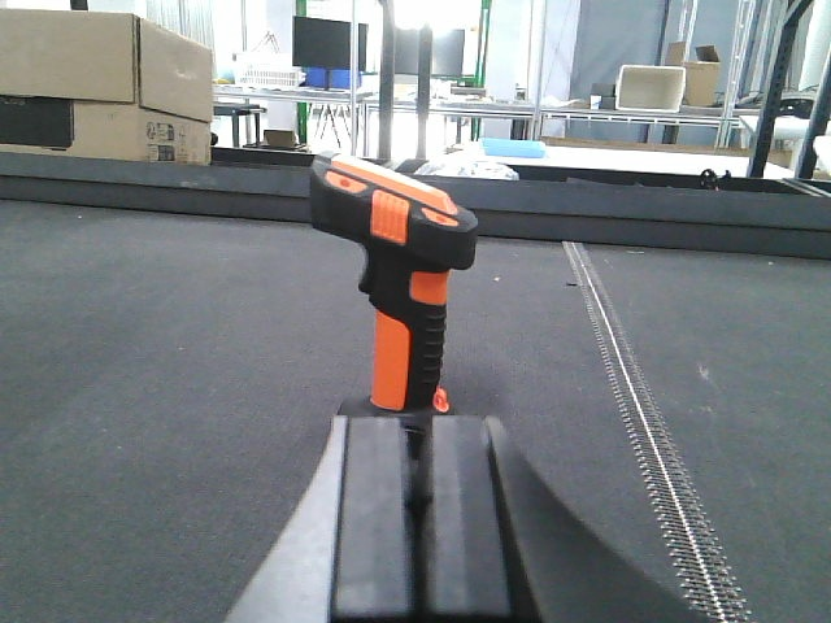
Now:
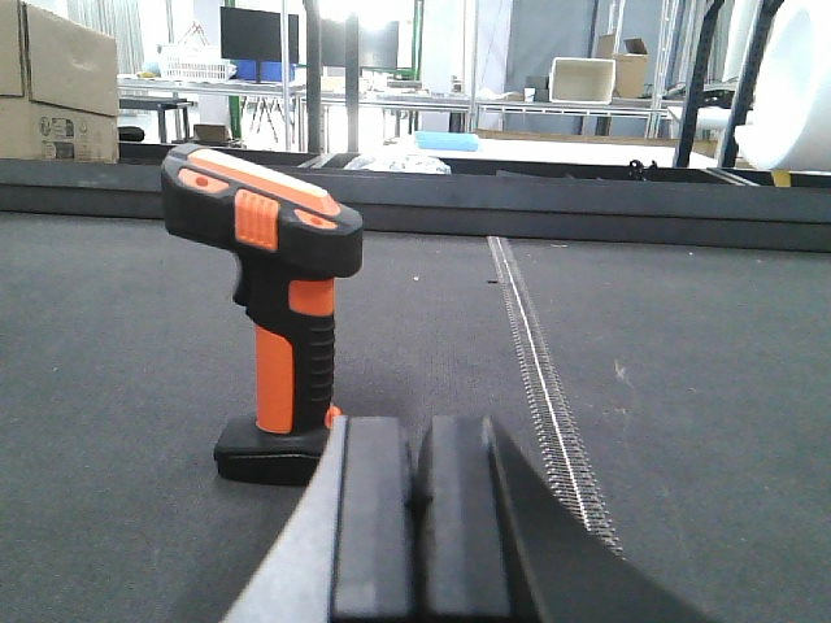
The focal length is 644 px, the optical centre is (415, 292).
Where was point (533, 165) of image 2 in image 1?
[601, 173]
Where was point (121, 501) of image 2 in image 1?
[256, 462]
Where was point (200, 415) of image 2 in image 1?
[313, 394]
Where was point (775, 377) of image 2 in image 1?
out of view
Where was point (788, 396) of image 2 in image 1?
out of view
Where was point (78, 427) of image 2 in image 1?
[209, 399]
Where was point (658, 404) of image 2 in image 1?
[743, 404]
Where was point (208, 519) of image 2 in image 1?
hidden
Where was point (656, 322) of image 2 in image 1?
[737, 328]
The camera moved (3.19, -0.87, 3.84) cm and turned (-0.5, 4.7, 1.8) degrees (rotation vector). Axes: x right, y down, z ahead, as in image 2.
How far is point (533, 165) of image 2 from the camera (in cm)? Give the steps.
Same point in image 1: (601, 173)
Lens distortion: small
With the camera's turn undone = (601, 173) rotated by (0.5, -4.7, -1.8) degrees = (541, 165)
Disparity in x = 541 − 533 = 8 px, too small to triangulate
Depth by eye ≈ 194.5 cm
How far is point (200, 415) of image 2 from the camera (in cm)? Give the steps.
Same point in image 1: (313, 394)
Lens distortion: small
With the camera's turn undone = (313, 394) rotated by (0.5, -4.7, -1.8) degrees = (261, 394)
Disparity in x = 261 − 200 = 61 px
Pixels from centre = 261 − 415 = -154 px
Depth = (focal length × move right − pixels from centre × move ahead) ÷ disparity = (644 × 3.19 − (-154) × 3.84) ÷ 61 = (2054.36 − (-591.36)) ÷ 61 = 2645.72 ÷ 61 = 43.4 cm
